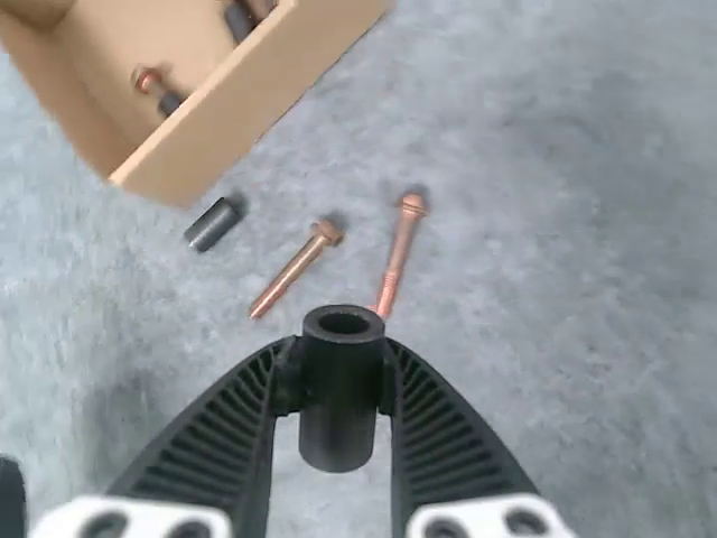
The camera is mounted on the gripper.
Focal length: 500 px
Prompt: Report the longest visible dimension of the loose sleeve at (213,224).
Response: ~39 millimeters.

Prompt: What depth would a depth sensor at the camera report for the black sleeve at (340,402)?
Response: ~119 millimeters.

